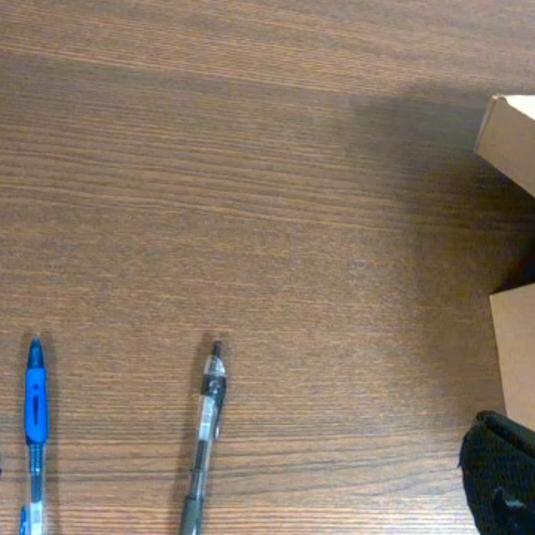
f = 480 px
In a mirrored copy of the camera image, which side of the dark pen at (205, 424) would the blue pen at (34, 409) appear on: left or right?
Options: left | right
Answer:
right
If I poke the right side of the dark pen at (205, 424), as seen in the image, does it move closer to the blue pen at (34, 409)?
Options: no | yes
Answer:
yes
